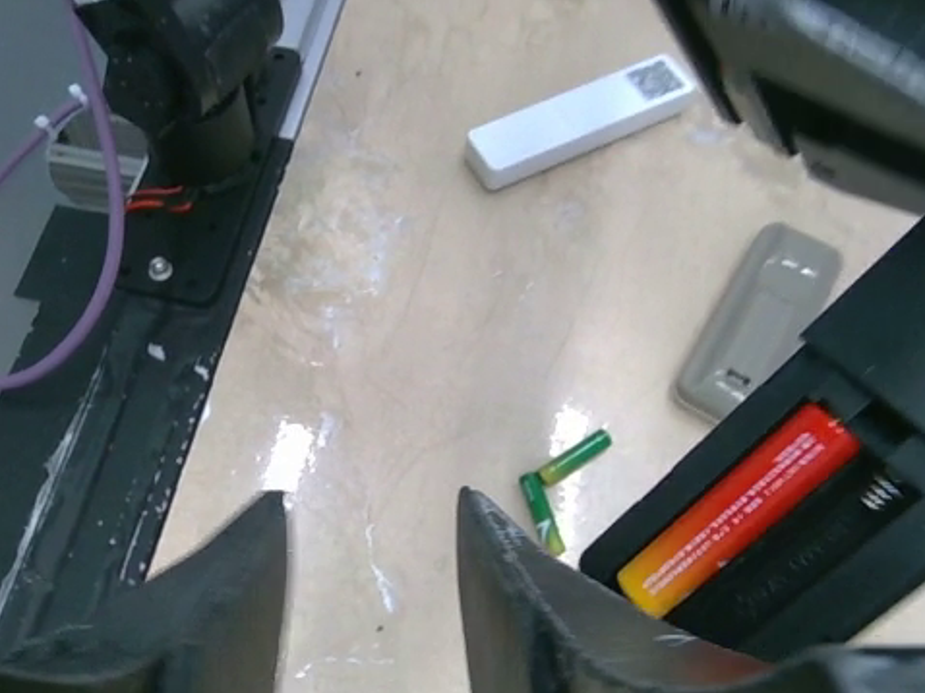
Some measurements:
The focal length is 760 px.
- Pulled directly away from the camera, would the red-and-yellow battery @ <813, 446> lead the way ahead of the white remote?
- no
- Sweeping upward from the bottom border of the picture, would the red-and-yellow battery @ <813, 446> be reached after the white remote?
- no
